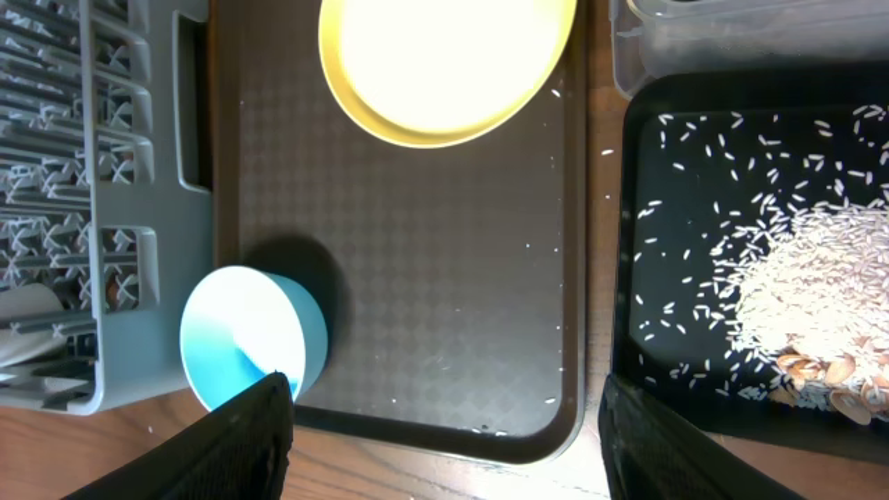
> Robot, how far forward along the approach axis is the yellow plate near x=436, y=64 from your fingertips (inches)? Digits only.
10.8
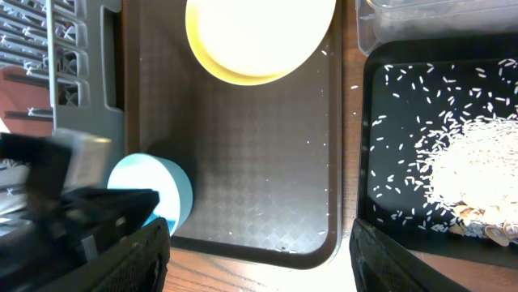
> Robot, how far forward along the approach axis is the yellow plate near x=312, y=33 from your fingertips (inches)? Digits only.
9.6
